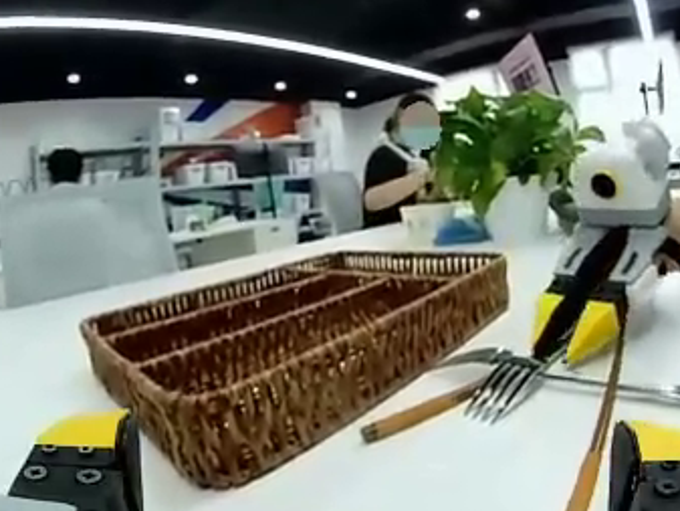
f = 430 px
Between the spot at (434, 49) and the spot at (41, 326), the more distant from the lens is the spot at (434, 49).
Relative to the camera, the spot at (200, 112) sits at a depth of 16 feet.
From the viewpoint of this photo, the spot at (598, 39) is 12 feet away.
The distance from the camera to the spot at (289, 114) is 18 feet.
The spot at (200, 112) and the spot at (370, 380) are 18 feet apart.
